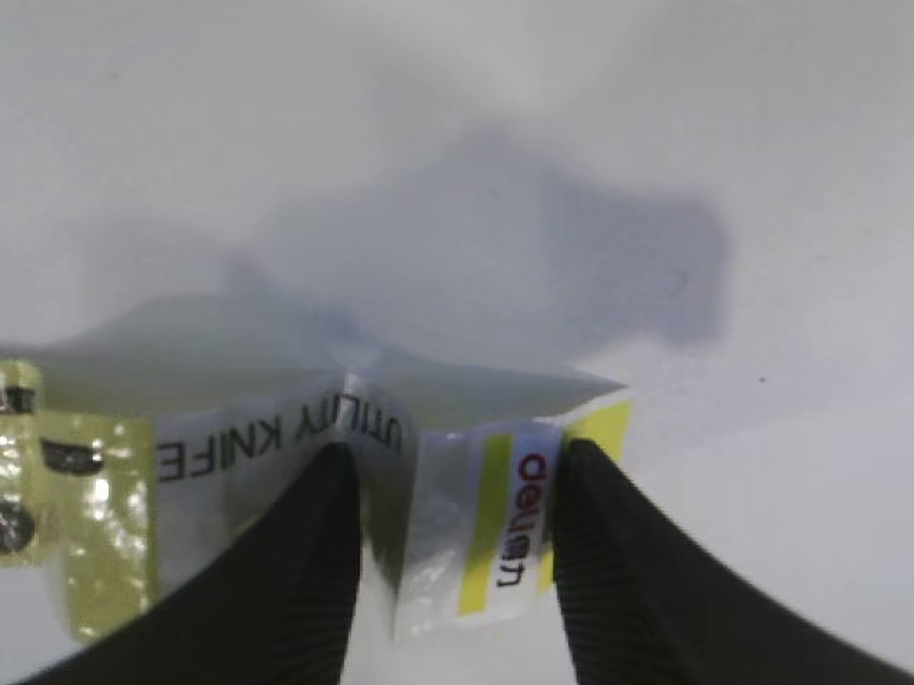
1. Tell me how the hand must move, in its own frame, to be at the yellow waste paper at (494, 514). Answer in centimeters. A rough figure will do.
right: 1 centimeter, down: 0 centimeters, back: 1 centimeter
